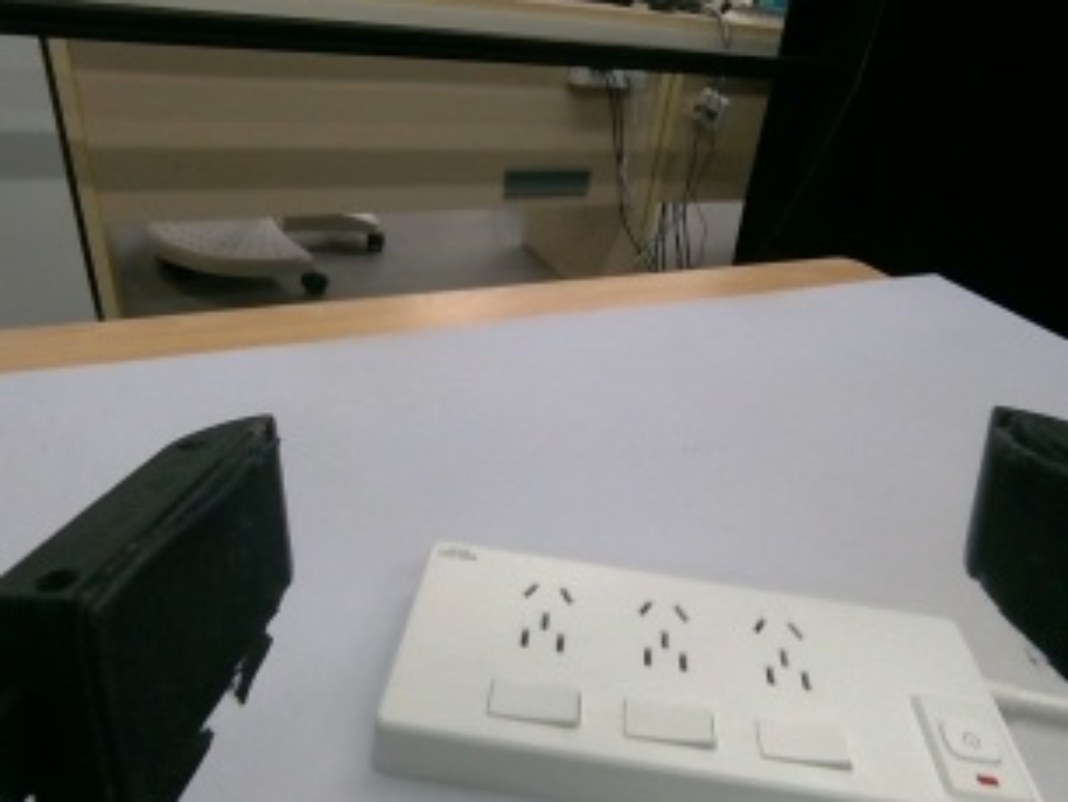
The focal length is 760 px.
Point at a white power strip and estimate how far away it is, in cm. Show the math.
Pixel: (600, 688)
Opposite edges: (397, 655), (1017, 750)
Apparent span = sqrt((1017 - 397)^2 + (750 - 655)^2) = 627 px
Actual span ≈ 21.1 cm
Distance from the camera = focal length * actual span / apparent span = 760 * 21.1 / 627 = 25.6 cm
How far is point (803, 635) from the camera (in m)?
0.29
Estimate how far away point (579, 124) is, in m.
1.60
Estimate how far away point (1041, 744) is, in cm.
28.6
